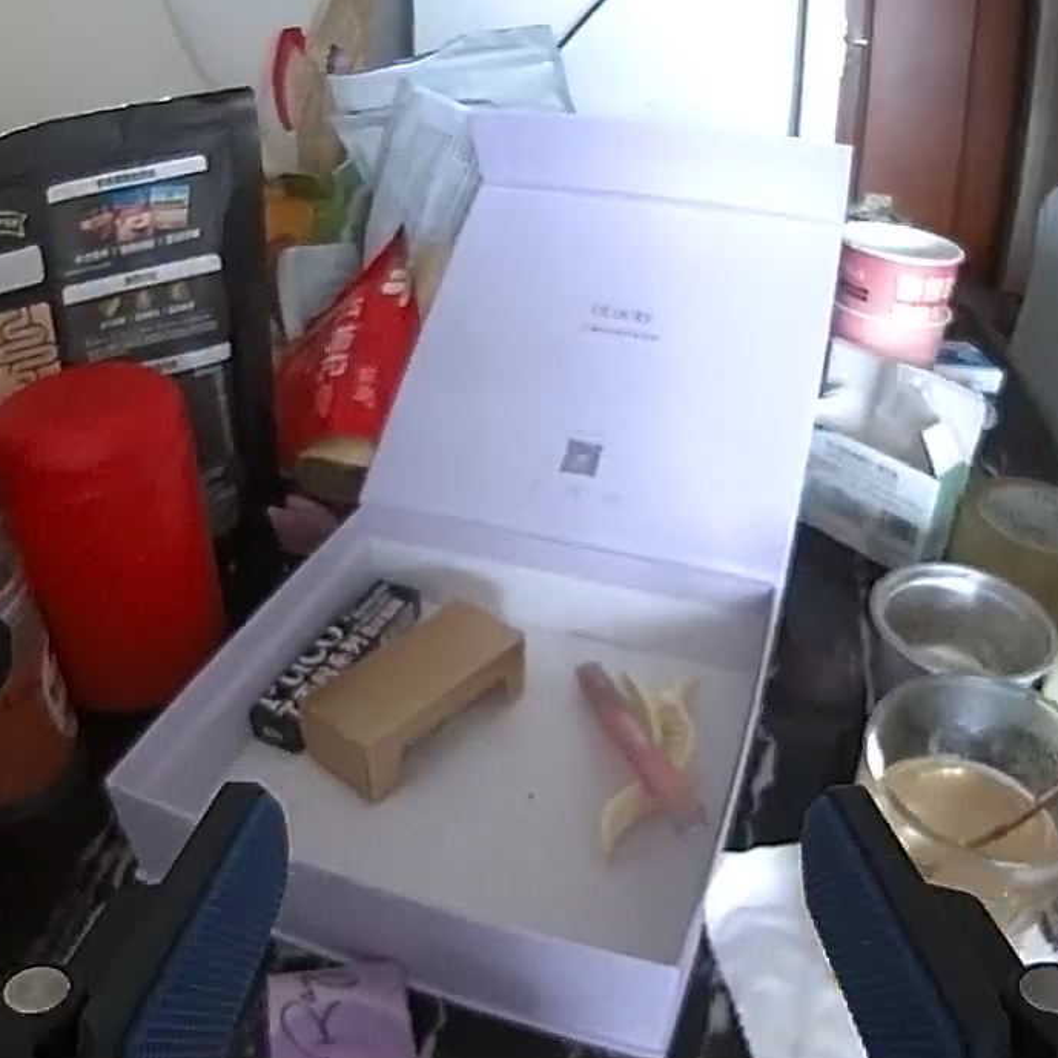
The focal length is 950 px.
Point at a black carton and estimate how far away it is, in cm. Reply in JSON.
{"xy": [337, 679], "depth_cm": 40.5}
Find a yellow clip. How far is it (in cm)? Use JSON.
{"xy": [644, 803], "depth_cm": 38.0}
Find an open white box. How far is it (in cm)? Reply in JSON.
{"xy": [198, 742], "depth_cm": 38.1}
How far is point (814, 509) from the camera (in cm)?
59.2
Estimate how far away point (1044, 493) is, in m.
0.553
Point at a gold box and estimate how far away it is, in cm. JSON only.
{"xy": [410, 704], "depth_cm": 39.5}
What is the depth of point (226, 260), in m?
0.472
